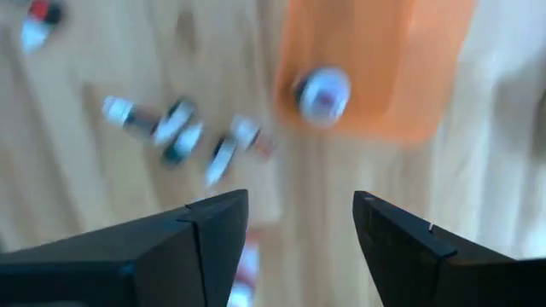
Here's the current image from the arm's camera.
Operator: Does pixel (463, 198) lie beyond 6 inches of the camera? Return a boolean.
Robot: True
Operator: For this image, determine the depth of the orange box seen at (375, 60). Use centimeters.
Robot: 24.9 centimeters
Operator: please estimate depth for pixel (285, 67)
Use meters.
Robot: 0.240 meters
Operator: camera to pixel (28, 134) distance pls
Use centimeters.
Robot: 24.4 centimeters
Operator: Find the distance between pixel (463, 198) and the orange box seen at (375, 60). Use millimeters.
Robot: 162 millimeters
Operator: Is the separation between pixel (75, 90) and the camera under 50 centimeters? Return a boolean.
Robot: True
